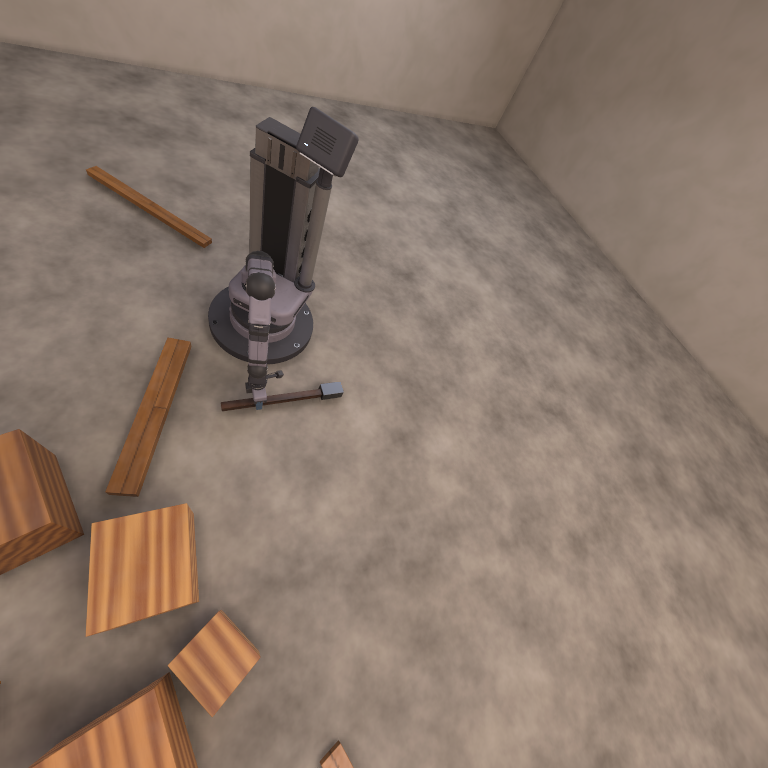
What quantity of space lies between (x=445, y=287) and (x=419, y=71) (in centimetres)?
238.3

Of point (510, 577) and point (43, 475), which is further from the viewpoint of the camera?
point (510, 577)

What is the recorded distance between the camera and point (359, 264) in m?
2.172

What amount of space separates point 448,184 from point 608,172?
150.4cm

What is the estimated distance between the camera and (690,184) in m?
2.737

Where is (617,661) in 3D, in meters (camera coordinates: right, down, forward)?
(0.986, 1.172, 1.483)

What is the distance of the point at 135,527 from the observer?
3.378ft

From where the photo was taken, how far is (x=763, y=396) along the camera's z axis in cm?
264.7

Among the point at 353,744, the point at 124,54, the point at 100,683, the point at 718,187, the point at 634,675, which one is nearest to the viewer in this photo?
the point at 100,683

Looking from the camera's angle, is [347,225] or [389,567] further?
[347,225]

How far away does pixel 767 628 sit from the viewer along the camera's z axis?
1.823 meters

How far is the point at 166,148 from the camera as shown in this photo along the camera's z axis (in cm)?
211.9

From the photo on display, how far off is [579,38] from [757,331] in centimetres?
295.4

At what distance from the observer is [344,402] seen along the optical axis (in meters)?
1.665

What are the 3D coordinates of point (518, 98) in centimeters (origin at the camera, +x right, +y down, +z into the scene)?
(144.1, -305.9, 376.2)

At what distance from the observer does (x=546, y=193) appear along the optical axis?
363.4 cm

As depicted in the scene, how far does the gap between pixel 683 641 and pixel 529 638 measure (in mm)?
851

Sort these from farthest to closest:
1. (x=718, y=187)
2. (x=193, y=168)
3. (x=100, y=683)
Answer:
(x=718, y=187) → (x=193, y=168) → (x=100, y=683)

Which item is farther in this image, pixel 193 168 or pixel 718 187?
pixel 718 187

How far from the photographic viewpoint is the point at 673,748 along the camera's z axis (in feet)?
4.547

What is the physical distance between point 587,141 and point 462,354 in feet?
9.230

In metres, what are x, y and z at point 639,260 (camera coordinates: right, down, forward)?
(2.284, -1.104, 3.139)

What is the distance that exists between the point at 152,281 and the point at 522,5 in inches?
155.24
